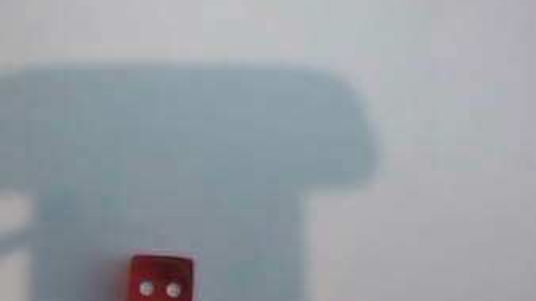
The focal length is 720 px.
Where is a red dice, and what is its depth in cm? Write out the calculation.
Location: (162, 281)
Edge pixels: (129, 289), (192, 289)
Apparent size = 192 - 129 = 63 px
Physical size ≈ 1.2 cm
Depth = focal length × physical size / apparent size = 720 × 1.2 / 63 = 13.7 cm
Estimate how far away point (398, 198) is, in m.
0.150
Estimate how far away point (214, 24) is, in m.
0.157
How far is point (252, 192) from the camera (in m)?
0.149
